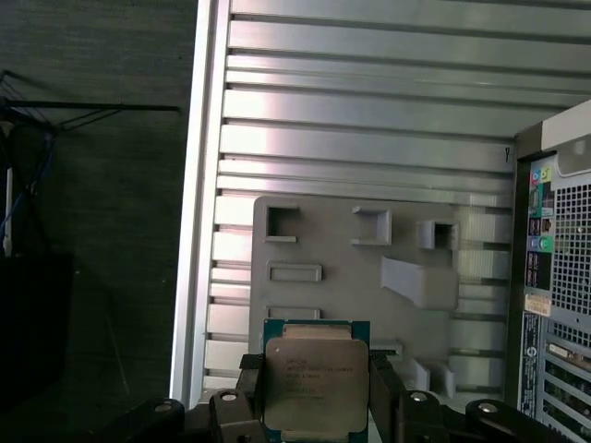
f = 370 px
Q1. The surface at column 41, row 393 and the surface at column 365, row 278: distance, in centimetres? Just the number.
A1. 135

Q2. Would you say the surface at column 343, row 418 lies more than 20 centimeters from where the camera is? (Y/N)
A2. N

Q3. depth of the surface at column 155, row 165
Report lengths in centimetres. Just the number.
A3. 126

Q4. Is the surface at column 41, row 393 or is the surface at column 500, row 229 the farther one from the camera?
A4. surface at column 41, row 393

